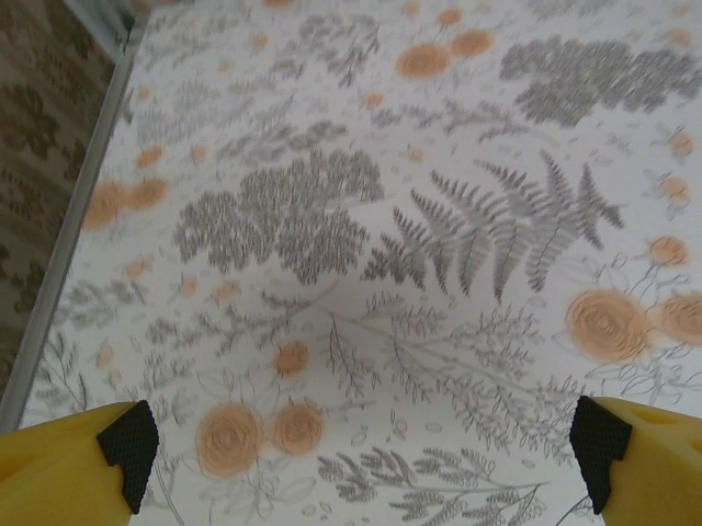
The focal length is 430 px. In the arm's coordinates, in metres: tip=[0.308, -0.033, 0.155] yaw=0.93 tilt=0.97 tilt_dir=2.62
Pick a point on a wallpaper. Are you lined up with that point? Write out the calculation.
Wallpaper: at (388, 227)
Going straight down, the gripper lands at: (411, 463)
Error right in the image ≈ -0.005 m
Error up in the image ≈ 0.140 m
Image right, in the arm's axes = (cos(yaw), sin(yaw)) = (cos(0.93), sin(0.93)) = (0.598, 0.802)
Image up, in the arm's axes = (-sin(yaw), cos(yaw)) = (-0.802, 0.598)
Move = error right · image right + error up · image up = -0.005 · (0.598, 0.802) + 0.140 · (-0.802, 0.598) = (-0.115, 0.080) m
Goal = tip + move = (0.308, -0.033) + (-0.115, 0.080) = (0.193, 0.047) m
Distance to move = √((-0.115)² + 0.080²) = 0.140 m
Lined up (within 0.02 m)? 0.140 ≥ 0.02, so no
